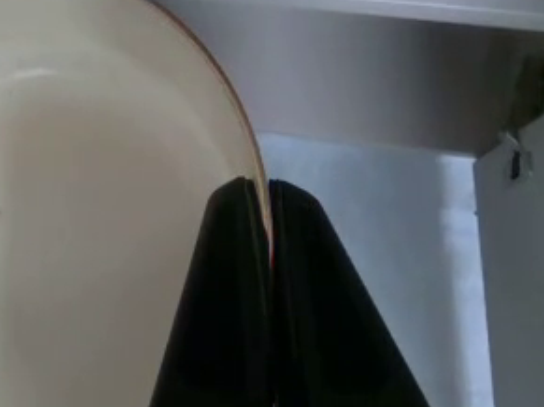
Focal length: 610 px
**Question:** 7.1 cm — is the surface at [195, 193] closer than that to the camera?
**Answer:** No

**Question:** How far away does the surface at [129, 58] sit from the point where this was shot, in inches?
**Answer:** It's roughly 6.4 in from the lens.

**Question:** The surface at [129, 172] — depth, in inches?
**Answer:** 6.6 in, roughly.

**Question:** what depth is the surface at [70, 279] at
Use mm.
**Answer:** The surface at [70, 279] sits about 166 mm away.

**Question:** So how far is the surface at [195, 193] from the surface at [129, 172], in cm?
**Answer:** approx 2.1 cm

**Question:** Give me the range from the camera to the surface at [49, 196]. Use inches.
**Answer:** Around 6.7 in.

